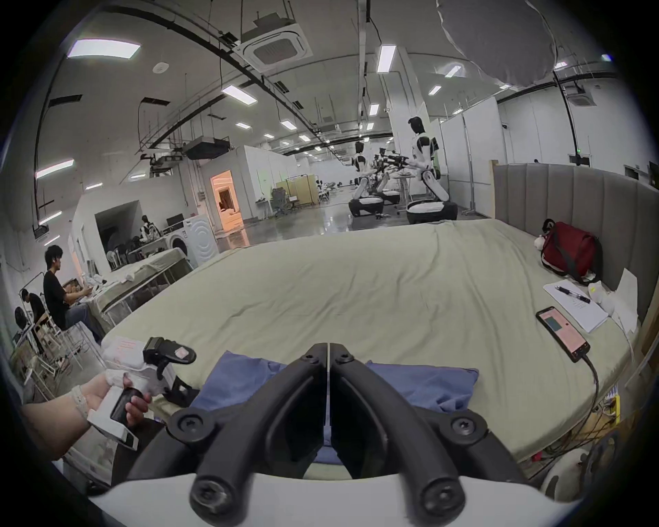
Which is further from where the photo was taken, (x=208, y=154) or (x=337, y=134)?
(x=337, y=134)

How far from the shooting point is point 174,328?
0.487m

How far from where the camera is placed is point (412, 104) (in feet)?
13.720

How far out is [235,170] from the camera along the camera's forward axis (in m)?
6.356

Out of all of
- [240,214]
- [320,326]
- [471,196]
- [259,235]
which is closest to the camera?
[320,326]

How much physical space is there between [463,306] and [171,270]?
2.582 m

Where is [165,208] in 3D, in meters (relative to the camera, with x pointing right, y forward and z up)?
(-6.140, 5.390, 2.085)

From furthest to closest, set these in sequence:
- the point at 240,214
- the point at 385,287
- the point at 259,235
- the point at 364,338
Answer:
the point at 240,214, the point at 259,235, the point at 385,287, the point at 364,338

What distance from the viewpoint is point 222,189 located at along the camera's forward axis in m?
6.990

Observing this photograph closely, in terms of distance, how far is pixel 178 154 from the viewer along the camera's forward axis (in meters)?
5.161

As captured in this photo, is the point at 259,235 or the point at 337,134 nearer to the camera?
the point at 259,235

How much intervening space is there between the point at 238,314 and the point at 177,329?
0.762ft

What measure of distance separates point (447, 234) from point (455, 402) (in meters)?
0.830

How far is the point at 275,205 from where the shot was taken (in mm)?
6865

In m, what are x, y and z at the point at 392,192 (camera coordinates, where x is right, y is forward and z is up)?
(1.600, 4.616, 1.823)

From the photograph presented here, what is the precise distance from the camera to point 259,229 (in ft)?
17.483

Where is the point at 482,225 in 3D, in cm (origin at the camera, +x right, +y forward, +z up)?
(87.0, 87.0, 21.9)

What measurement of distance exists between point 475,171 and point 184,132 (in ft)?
30.126

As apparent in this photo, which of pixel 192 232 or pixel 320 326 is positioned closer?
pixel 320 326

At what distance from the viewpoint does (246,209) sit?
6.955 m

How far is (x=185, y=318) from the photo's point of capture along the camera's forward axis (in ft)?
1.778

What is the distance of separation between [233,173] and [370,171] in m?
5.630

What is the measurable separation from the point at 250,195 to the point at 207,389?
7.583 meters
